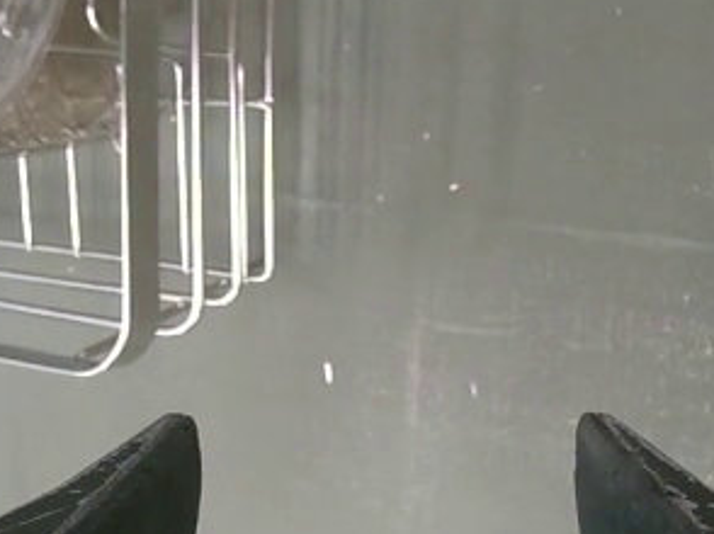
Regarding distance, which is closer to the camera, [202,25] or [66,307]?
[202,25]

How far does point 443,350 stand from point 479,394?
0.068ft

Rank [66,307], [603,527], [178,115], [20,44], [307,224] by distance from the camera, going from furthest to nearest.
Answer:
1. [66,307]
2. [178,115]
3. [307,224]
4. [20,44]
5. [603,527]

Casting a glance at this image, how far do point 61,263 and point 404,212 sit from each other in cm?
18.0

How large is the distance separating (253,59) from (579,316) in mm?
160

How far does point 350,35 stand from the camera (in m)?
0.350

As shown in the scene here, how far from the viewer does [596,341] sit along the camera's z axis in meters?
0.313

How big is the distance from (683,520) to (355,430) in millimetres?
276

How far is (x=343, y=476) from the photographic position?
1.226ft

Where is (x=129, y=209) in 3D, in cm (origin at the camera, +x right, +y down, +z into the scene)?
(-6.3, -1.6, 26.9)

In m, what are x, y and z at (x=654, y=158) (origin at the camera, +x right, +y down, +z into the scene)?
(0.094, -0.034, 0.297)

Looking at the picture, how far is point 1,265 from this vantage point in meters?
0.464

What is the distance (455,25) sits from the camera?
1.075 feet

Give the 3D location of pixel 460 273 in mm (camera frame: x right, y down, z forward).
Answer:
(37, 2, 337)

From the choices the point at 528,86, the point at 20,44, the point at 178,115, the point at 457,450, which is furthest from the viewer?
the point at 178,115

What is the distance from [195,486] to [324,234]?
0.224 meters

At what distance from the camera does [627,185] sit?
0.992 feet

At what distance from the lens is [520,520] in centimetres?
33.5

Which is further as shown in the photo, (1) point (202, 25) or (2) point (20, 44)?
(1) point (202, 25)

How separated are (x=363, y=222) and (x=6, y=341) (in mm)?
213

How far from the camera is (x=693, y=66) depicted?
288 millimetres

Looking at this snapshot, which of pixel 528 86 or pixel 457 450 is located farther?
pixel 457 450

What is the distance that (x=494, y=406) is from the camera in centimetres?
33.6
